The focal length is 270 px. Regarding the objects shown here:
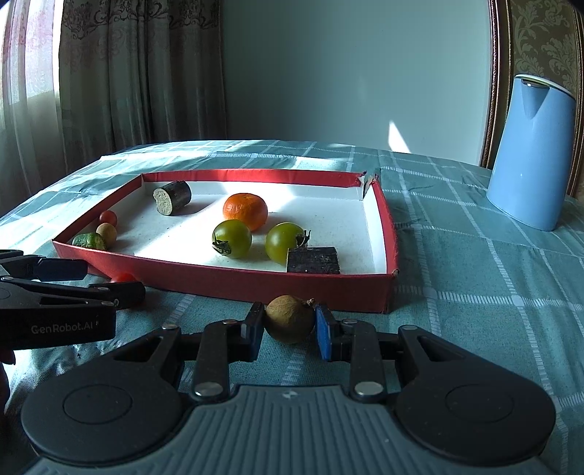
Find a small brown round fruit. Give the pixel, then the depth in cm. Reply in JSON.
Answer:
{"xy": [288, 316], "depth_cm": 12.9}

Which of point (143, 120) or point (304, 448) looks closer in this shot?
point (304, 448)

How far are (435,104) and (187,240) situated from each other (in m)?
0.987

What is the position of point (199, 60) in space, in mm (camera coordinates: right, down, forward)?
(-432, -877, 1040)

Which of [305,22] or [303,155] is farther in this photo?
[305,22]

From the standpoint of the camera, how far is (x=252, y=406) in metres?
0.051

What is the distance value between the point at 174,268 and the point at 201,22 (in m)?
1.392

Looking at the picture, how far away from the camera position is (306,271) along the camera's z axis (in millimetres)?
174

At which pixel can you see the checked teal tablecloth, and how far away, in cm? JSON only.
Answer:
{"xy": [474, 277], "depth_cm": 20.3}

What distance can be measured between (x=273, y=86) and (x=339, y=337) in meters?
1.264

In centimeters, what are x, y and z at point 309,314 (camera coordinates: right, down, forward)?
(1.0, 3.5, 13.4)

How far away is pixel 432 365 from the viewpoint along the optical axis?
0.200 feet

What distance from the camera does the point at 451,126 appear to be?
81.4 cm

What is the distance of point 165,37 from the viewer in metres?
0.795

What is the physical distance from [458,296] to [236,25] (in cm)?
144.0

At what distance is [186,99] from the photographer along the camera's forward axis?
110.5cm

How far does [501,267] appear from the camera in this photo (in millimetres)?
211

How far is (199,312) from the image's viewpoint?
180 mm

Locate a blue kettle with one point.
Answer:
[531,154]

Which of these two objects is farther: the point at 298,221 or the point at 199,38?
the point at 199,38
